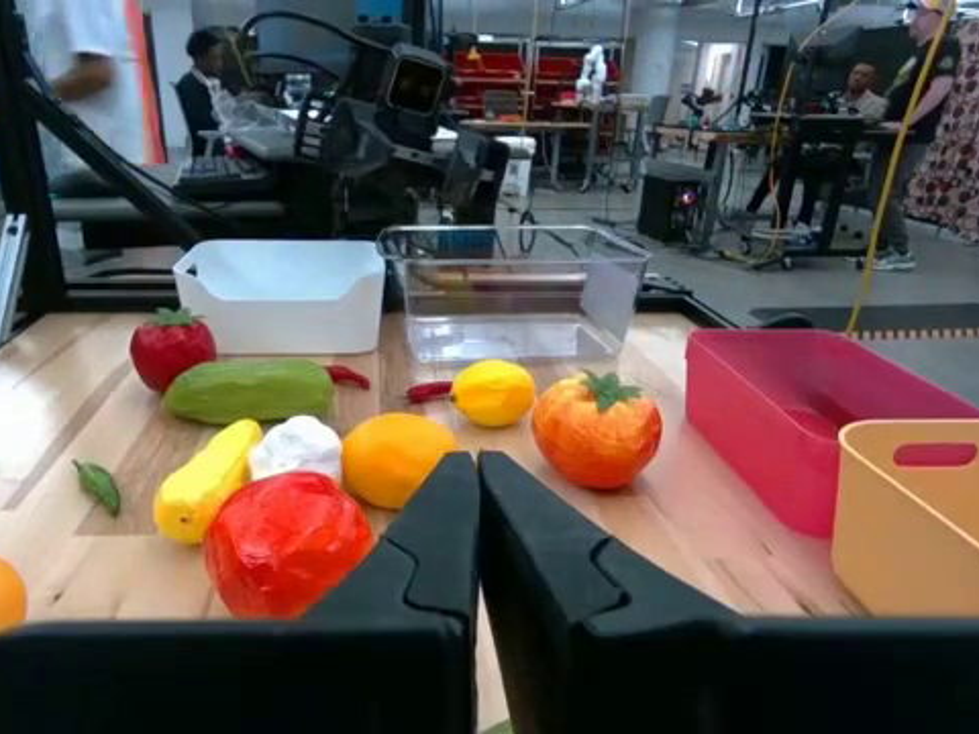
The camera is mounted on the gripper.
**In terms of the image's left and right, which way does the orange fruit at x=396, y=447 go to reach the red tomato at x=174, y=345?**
Left.

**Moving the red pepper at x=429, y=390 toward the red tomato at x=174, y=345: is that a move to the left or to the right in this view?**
Left.

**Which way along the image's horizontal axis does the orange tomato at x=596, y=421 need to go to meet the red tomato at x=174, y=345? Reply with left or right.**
Left.

